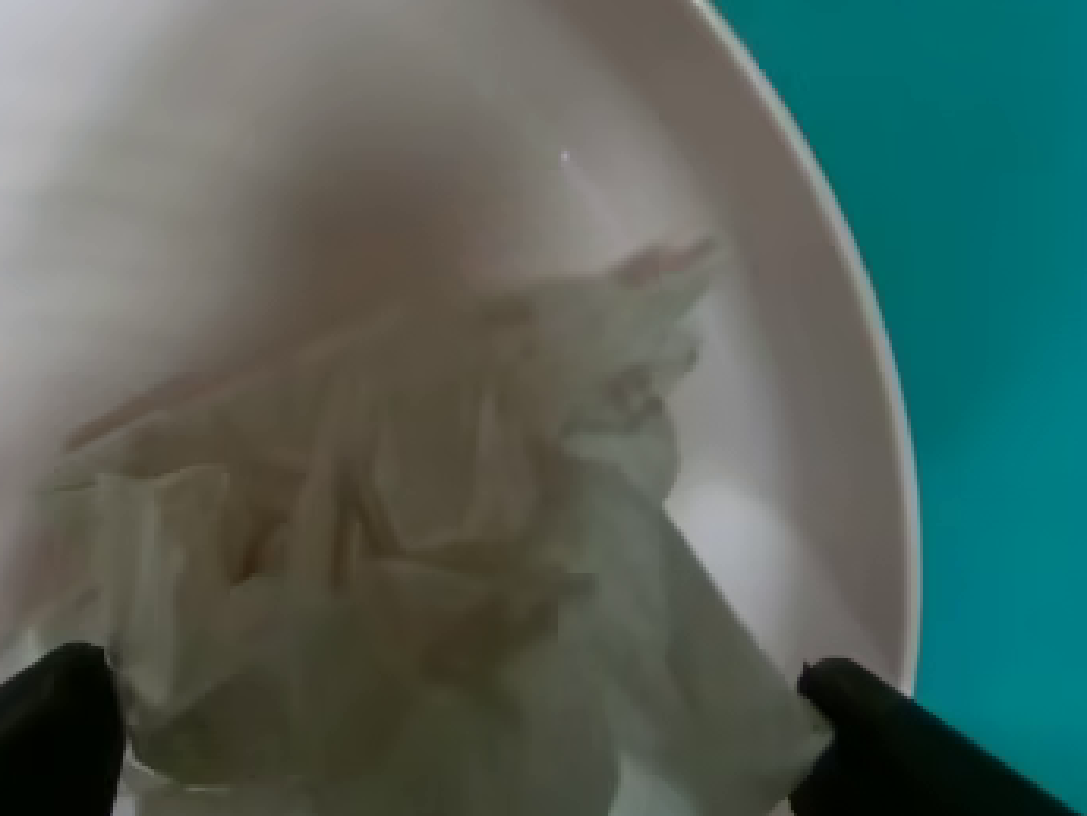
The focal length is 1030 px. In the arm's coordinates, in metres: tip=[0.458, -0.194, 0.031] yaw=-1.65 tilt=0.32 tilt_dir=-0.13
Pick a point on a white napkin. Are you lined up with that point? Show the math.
White napkin: at (461, 697)
Where the gripper would land: (449, 699)
Offset right in the image ≈ 0.001 m
Offset up in the image ≈ 0.003 m
Image right, in the arm's axes = (cos(yaw), sin(yaw)) = (cos(-1.65), sin(-1.65)) = (-0.079, -0.997)
Image up, in the arm's axes = (-sin(yaw), cos(yaw)) = (0.997, -0.079)
Move = offset right · image right + offset up · image up = 0.001 · (-0.079, -0.997) + 0.003 · (0.997, -0.079) = (0.003, -0.001) m
Target = tip + move = (0.458, -0.194) + (0.003, -0.001) = (0.461, -0.195) m
Distance to move = √(0.003² + (-0.001)²) = 0.003 m
Lined up (within 0.02 m)? 0.003 < 0.02, so yes
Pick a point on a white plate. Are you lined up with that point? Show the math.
White plate: at (83, 64)
Where the gripper would land: (449, 699)
Offset right in the image ≈ -0.038 m
Offset up in the image ≈ 0.059 m
Image right, in the arm's axes = (cos(yaw), sin(yaw)) = (cos(-1.65), sin(-1.65)) = (-0.079, -0.997)
Image up, in the arm's axes = (-sin(yaw), cos(yaw)) = (0.997, -0.079)
Move = offset right · image right + offset up · image up = -0.038 · (-0.079, -0.997) + 0.059 · (0.997, -0.079) = (0.062, 0.033) m
Target = tip + move = (0.458, -0.194) + (0.062, 0.033) = (0.520, -0.161) m
Distance to move = √(0.062² + 0.033²) = 0.070 m
Lined up (within 0.02 m)? 0.070 ≥ 0.02, so no
